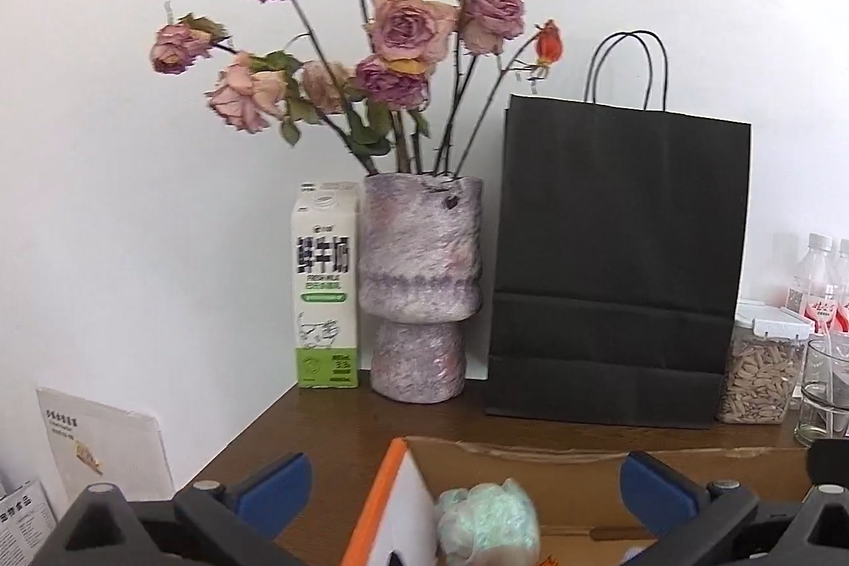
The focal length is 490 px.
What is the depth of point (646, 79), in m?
0.490
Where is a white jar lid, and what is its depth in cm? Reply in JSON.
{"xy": [769, 321], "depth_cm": 44.1}
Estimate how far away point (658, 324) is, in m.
0.463
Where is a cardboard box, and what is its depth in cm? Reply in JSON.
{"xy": [581, 492], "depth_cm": 30.6}
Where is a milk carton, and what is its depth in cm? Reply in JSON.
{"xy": [324, 224], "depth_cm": 49.7}
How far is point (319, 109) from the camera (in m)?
0.417
